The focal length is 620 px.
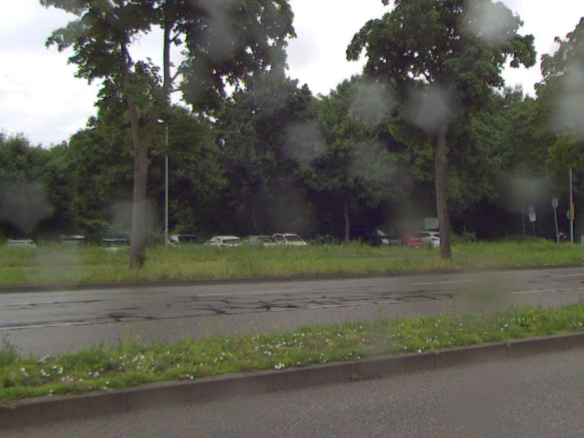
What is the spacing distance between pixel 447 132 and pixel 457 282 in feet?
41.7

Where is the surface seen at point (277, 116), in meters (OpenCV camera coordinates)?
(-1.13, -7.90, 49.92)

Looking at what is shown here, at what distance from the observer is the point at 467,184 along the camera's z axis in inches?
1910

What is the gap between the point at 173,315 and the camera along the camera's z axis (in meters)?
9.85

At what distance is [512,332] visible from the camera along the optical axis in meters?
6.94

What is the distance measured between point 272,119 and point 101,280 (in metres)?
31.4

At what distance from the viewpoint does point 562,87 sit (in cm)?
2880

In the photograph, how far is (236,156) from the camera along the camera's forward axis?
4355 centimetres

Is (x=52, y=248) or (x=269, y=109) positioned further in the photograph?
(x=269, y=109)

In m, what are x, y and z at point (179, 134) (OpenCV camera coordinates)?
(-3.40, -2.48, 19.07)

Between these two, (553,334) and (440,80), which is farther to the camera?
(440,80)

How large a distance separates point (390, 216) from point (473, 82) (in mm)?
35268

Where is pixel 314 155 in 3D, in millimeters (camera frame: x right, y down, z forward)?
(1667, -4456, 45358)

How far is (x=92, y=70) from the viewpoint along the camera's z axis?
1947 centimetres

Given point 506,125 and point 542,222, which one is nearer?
point 506,125

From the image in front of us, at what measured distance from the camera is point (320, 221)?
164 feet

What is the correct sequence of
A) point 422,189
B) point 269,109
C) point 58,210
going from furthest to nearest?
point 422,189 > point 269,109 > point 58,210

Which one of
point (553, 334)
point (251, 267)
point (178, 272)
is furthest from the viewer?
point (251, 267)

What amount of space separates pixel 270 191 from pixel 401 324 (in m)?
39.6

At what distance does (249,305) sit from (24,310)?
3.70m

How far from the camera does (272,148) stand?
47.9 metres

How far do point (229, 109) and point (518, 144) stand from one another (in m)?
25.9

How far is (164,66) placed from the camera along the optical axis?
18909 mm
